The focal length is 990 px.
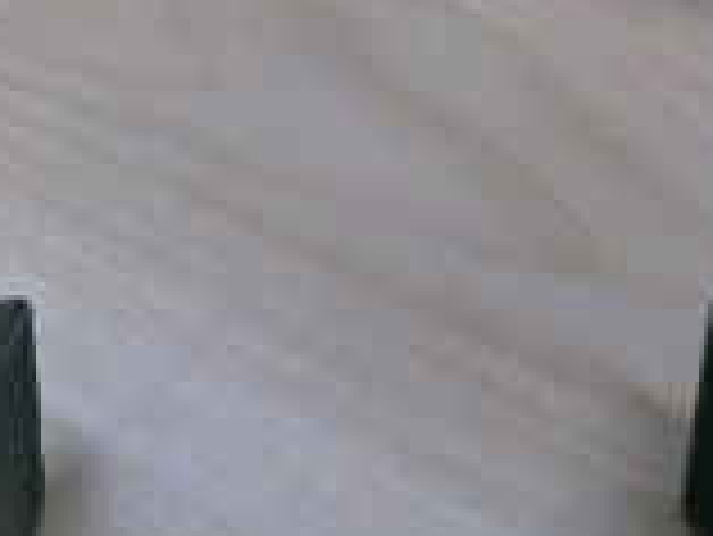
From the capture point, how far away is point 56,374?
11.3cm

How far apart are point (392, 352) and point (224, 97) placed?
44 mm

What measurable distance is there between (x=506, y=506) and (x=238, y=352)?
35mm

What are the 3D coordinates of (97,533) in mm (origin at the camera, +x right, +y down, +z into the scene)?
(-28, 29, 103)

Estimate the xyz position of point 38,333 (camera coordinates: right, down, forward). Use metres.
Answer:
(-0.038, 0.008, 0.116)

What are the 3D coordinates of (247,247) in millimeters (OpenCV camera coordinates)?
(-14, -2, 124)

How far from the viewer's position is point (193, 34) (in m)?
0.142

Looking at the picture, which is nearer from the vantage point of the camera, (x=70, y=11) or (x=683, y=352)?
(x=683, y=352)

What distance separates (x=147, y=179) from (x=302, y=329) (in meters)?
0.030

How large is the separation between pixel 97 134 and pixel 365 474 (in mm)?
59

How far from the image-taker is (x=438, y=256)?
0.124 meters

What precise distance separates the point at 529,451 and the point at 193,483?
0.123 feet

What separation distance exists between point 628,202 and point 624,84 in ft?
0.066

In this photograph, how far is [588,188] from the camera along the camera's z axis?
0.131 m

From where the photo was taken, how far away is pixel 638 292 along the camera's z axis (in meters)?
0.124

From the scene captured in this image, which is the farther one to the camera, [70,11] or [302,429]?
[70,11]

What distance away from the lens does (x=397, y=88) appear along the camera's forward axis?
139 mm

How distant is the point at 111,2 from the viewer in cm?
14.5

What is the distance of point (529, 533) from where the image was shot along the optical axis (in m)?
0.107

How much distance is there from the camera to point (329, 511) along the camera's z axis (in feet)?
0.349

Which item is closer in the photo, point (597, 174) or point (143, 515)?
point (143, 515)
